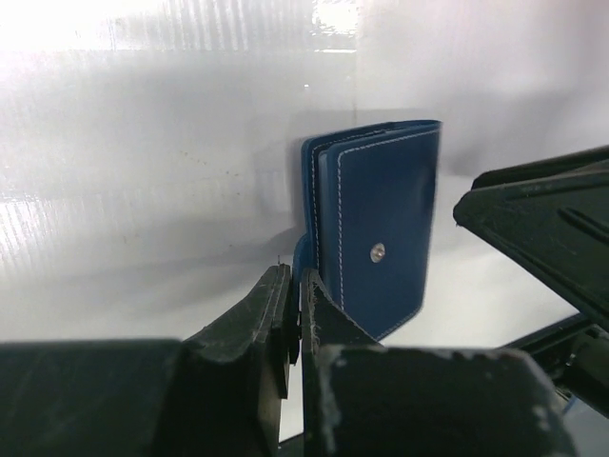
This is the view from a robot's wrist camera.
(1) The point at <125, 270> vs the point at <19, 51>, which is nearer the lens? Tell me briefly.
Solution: The point at <19, 51> sits closer.
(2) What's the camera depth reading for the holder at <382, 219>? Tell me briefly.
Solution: The holder at <382, 219> sits about 16.7 cm away.
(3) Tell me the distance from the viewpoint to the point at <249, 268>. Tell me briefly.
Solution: 18.1 cm.
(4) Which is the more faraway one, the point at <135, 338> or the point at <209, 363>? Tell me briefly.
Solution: The point at <135, 338> is further.
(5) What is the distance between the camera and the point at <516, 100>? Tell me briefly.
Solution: Estimated at 21.1 cm.
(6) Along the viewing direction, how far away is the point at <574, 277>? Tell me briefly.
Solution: About 12.6 cm from the camera.
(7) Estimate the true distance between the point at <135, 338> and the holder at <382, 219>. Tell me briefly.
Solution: Best guess: 12.5 cm.
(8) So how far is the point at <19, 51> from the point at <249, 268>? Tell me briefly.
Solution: Somewhere around 11.7 cm.
